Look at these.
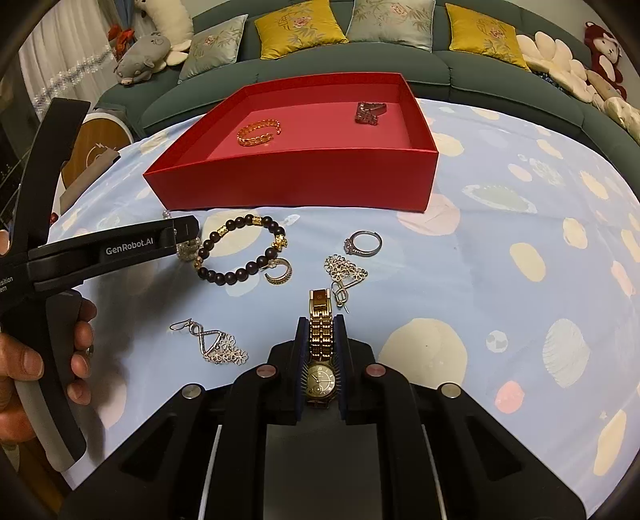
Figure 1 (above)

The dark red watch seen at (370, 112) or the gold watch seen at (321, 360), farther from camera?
dark red watch
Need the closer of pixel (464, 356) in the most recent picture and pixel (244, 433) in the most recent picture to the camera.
pixel (244, 433) in the most recent picture
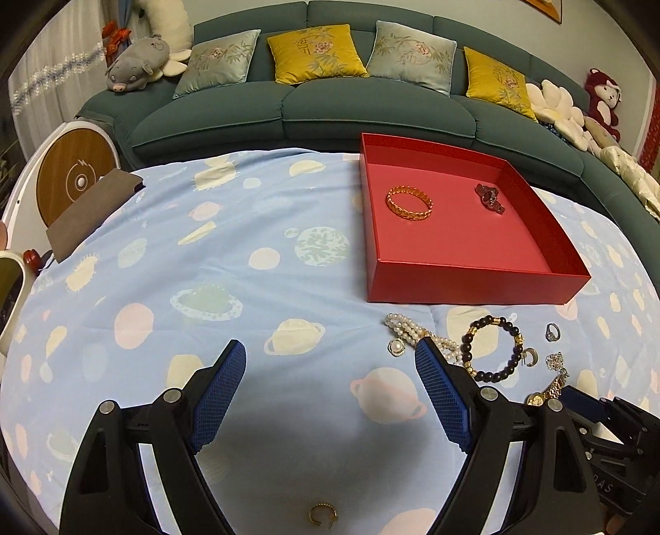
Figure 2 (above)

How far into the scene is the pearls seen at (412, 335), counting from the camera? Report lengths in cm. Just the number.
17.3
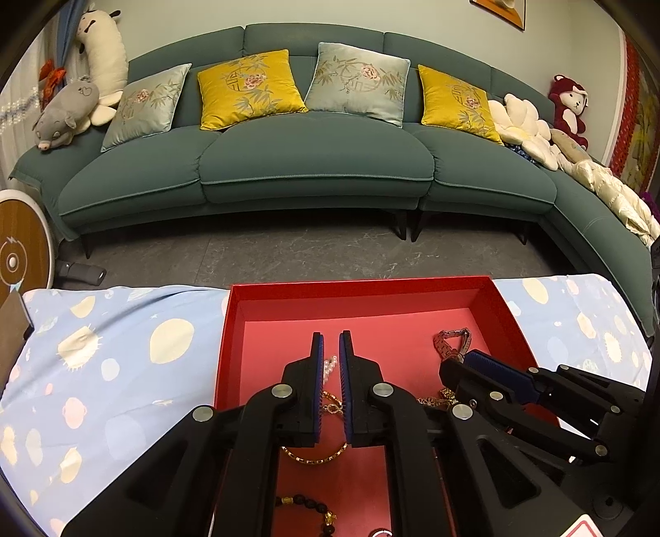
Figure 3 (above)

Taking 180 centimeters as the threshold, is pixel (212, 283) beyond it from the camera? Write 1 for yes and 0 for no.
0
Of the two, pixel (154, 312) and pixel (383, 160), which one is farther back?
pixel (383, 160)
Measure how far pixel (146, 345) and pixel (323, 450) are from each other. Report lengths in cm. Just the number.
18.7
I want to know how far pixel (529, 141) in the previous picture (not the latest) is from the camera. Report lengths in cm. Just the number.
68.7
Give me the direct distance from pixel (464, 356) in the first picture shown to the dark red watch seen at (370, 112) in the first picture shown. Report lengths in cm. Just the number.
27.5
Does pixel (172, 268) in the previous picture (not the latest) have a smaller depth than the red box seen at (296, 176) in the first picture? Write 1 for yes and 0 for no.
0
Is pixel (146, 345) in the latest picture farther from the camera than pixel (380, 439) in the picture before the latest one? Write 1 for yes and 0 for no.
1
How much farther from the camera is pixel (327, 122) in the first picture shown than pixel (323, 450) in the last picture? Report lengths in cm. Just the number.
11.9
